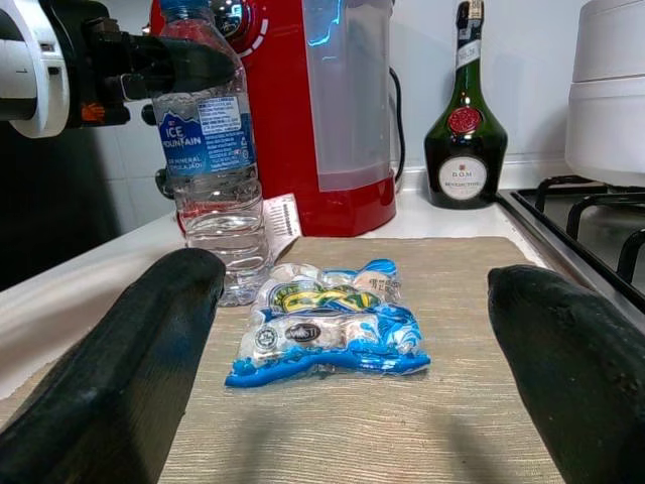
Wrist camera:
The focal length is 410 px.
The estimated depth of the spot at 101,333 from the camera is 6 centimeters.
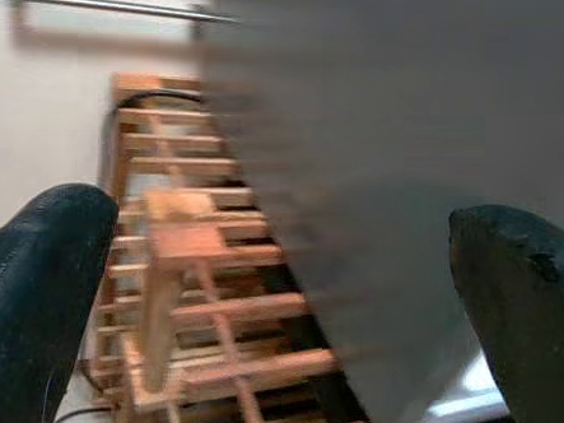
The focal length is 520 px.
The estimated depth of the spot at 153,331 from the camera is 43 centimeters.
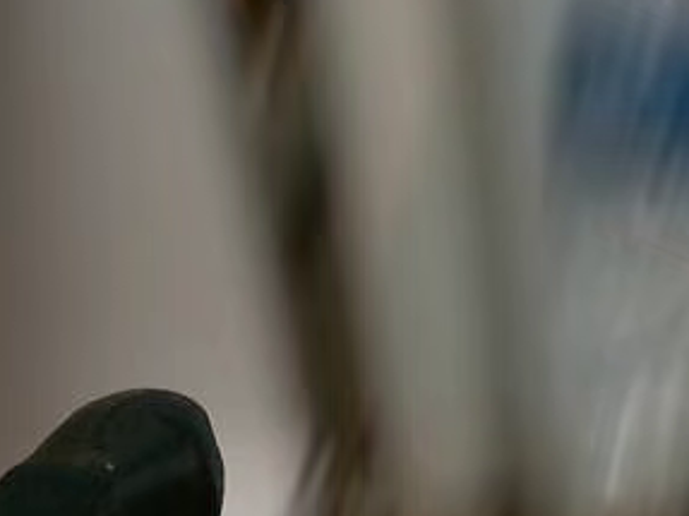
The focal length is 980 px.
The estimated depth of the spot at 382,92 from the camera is 30 centimeters.
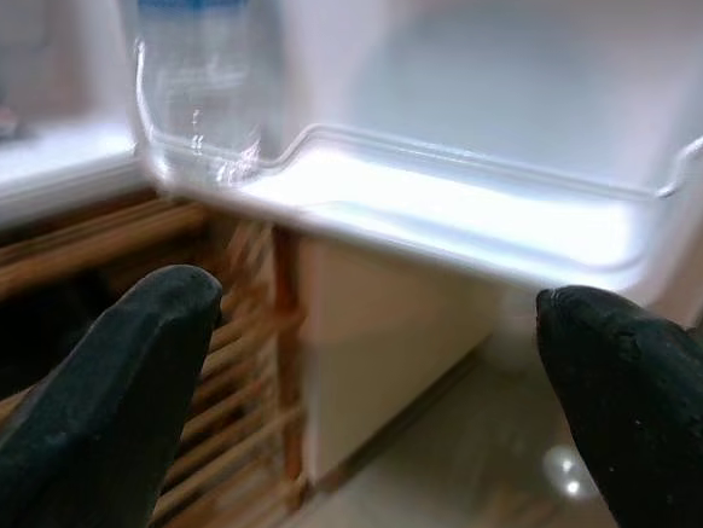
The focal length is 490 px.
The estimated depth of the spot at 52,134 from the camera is 43 centimeters.
